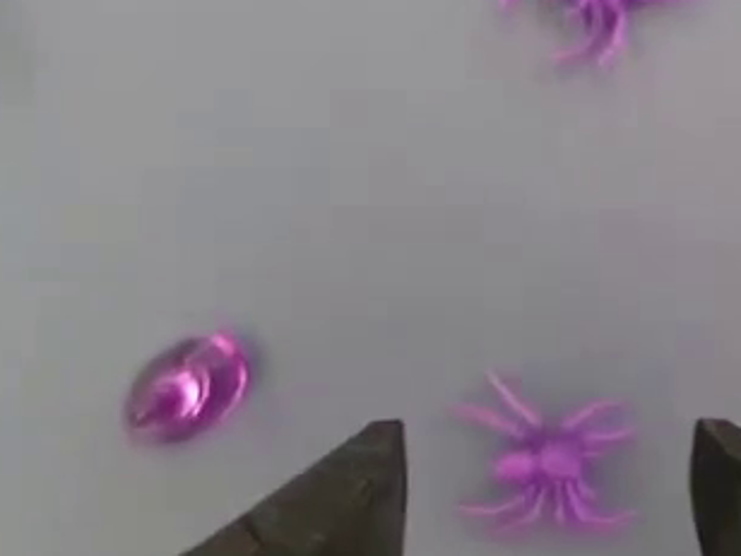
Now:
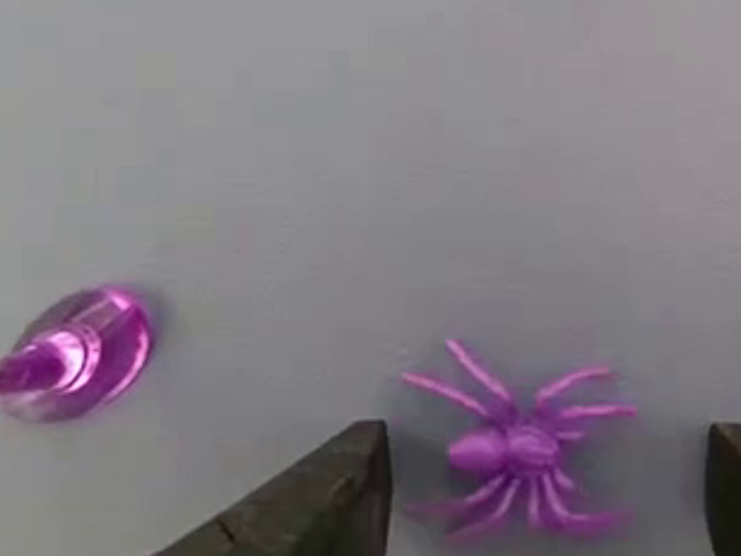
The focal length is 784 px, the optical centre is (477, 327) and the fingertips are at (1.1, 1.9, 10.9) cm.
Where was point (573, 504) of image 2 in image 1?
[593, 508]
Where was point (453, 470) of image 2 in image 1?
[494, 481]
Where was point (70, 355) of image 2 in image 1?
[189, 390]
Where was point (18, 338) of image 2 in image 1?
[137, 375]
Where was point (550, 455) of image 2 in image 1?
[575, 469]
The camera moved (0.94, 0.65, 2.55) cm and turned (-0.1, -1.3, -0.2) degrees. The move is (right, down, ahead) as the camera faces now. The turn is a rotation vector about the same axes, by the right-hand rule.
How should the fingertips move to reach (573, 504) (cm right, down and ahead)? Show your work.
In image 1: (593, 508)
Lens distortion: small
Corrected for the turn = (593, 508) rotated by (0.1, 1.3, 0.2) degrees = (611, 508)
Shift in x = 611 - 573 = 38 px
Pixels from centre = 611 - 477 = 134 px
Depth = (focal length * move right - pixels from centre * move ahead) / shift = (784 * 0.94 - 134 * 2.55) / 38 = (736.96 - 341.7) / 38 = 395.26 / 38 = 10.4 cm
Right of the camera = (x - centre x) * depth / focal length = (573 - 477) * 10.4 / 784 = 1.3 cm
Down from the camera = (y - centre y) * depth / focal length = (504 - 327) * 10.4 / 784 = 2.3 cm
Offset = (right, down, depth) - fingertips = (1.3, 2.3, 10.4) - (1.1, 1.9, 10.9) = (0.2, 0.4, -0.5) cm
Between the fingers? yes
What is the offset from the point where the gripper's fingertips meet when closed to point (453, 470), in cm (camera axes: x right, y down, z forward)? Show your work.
In image 1: (494, 481)
Lens distortion: small
Corrected for the turn = (494, 481) rotated by (0.1, 1.3, 0.2) degrees = (511, 480)
Shift in x = 511 - 453 = 58 px
Pixels from centre = 511 - 477 = 34 px
Depth = (focal length * move right - pixels from centre * move ahead) / shift = (784 * 0.94 - 34 * 2.55) / 58 = (736.96 - 86.7) / 58 = 650.26 / 58 = 11.2 cm
Right of the camera = (x - centre x) * depth / focal length = (453 - 477) * 11.2 / 784 = -0.3 cm
Down from the camera = (y - centre y) * depth / focal length = (470 - 327) * 11.2 / 784 = 2.0 cm
Offset = (right, down, depth) - fingertips = (-0.3, 2.0, 11.2) - (1.1, 1.9, 10.9) = (-1.4, 0.1, 0.3) cm
Between the fingers? yes
